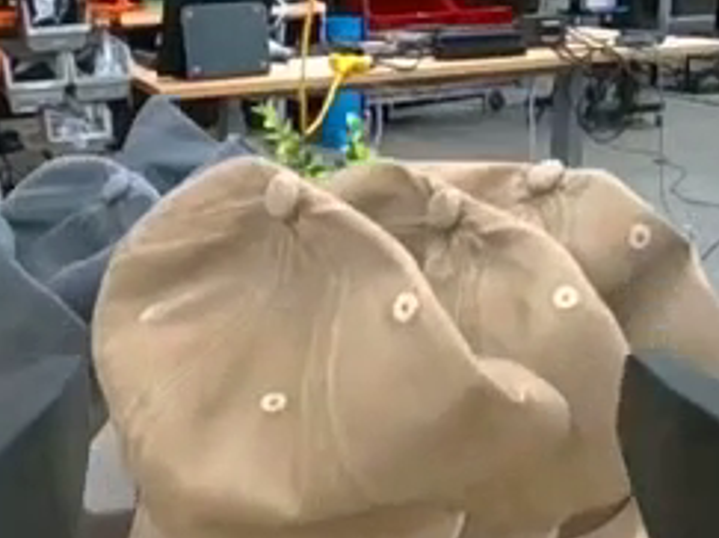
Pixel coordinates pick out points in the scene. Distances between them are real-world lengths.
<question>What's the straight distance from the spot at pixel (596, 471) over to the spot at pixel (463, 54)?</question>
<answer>259.7 cm.</answer>
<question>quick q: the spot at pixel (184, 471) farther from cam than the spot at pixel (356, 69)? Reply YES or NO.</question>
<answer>NO.</answer>
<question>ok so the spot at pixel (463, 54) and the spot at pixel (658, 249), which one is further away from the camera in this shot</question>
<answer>The spot at pixel (463, 54).</answer>
